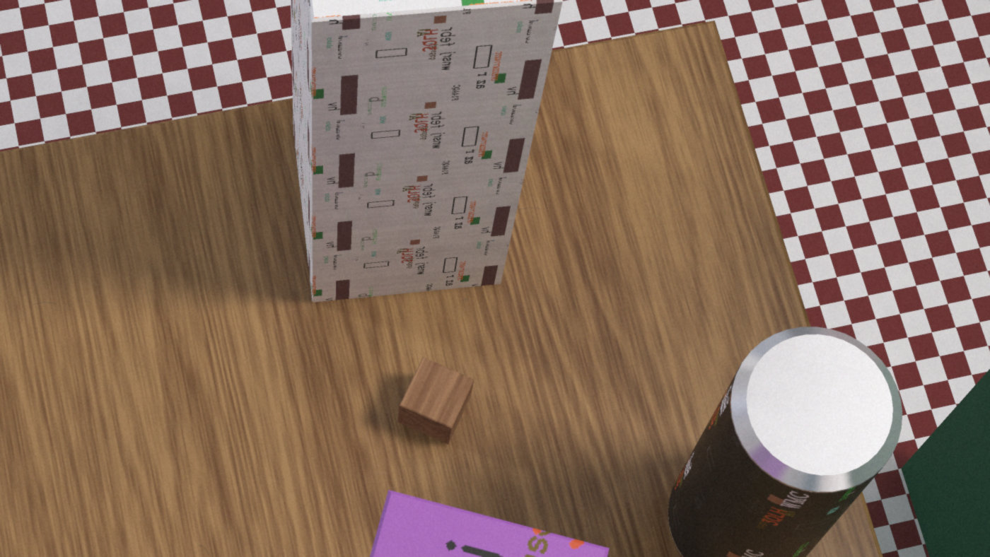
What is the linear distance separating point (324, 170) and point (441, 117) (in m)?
0.048

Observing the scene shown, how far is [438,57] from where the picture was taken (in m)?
0.622

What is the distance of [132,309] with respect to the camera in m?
0.787

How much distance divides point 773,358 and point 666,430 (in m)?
0.136

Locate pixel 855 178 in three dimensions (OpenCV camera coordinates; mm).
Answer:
(307, -85, 1829)

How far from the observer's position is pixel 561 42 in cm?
185.5

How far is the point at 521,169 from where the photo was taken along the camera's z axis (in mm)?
705

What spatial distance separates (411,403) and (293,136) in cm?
12.3

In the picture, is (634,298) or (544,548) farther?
(634,298)

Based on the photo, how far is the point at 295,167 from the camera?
32.00 inches

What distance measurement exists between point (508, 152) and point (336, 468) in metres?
0.149

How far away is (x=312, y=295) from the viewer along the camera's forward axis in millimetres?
789

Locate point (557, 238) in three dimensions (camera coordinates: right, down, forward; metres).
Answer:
(0.024, -0.015, 0.811)

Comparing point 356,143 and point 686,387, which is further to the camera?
point 686,387

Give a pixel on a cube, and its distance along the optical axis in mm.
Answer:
[435, 400], 762 mm

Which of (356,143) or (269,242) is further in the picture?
(269,242)

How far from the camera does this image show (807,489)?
0.645m

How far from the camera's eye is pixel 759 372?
65.3 cm
